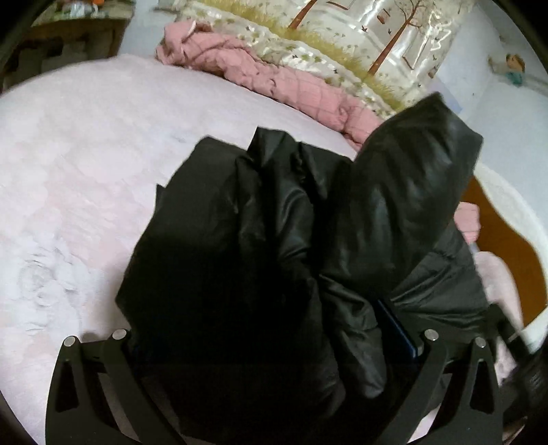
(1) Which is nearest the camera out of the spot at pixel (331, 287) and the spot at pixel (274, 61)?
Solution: the spot at pixel (331, 287)
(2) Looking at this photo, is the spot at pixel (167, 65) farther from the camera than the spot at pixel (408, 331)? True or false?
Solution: true
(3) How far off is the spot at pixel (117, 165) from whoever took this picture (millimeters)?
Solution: 154 millimetres
